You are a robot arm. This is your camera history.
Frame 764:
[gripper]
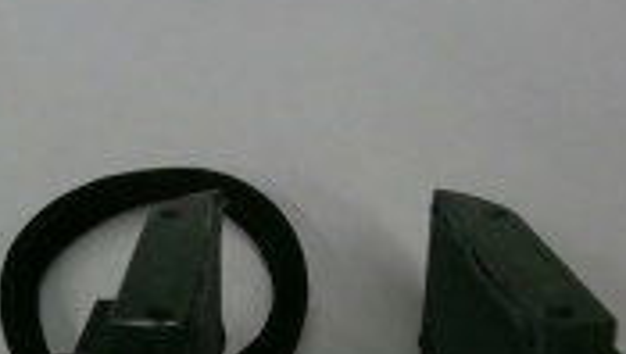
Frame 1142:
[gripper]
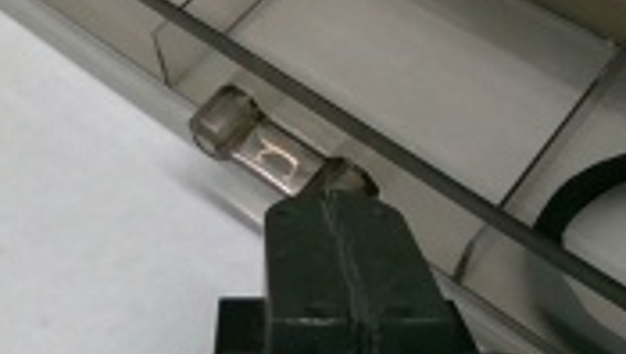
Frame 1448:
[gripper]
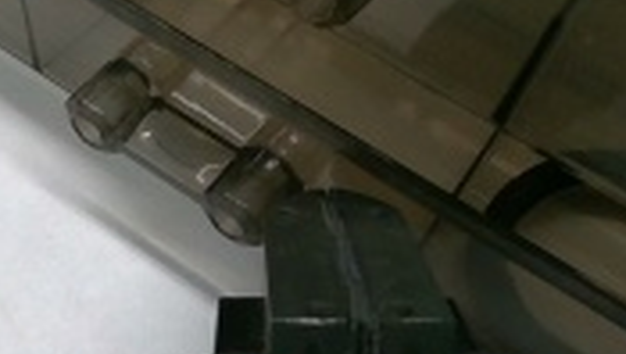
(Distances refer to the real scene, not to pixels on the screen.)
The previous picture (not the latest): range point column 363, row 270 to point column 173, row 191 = 8 centimeters
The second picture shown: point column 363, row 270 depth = 8 centimeters
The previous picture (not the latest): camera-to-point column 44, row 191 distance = 15 centimeters
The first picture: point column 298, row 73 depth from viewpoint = 14 centimeters
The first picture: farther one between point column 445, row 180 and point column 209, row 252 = Point column 445, row 180
